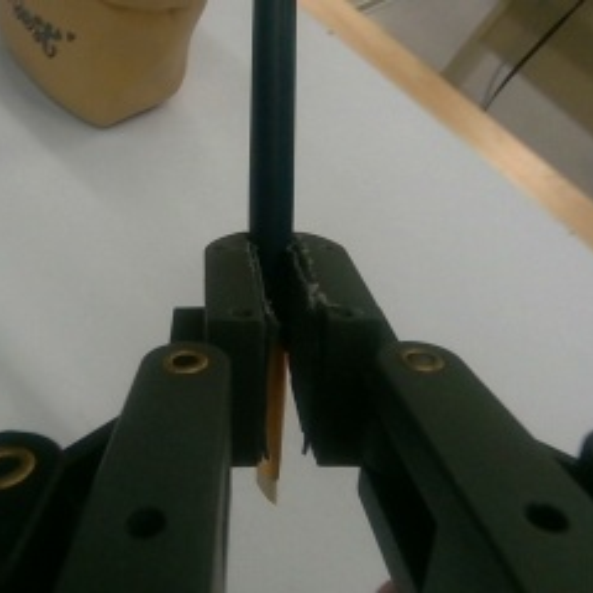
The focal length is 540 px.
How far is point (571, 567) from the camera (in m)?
0.044
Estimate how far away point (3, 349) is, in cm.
17.2
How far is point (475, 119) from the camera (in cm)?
41.0
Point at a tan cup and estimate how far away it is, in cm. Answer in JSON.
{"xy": [100, 50], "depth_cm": 20.3}
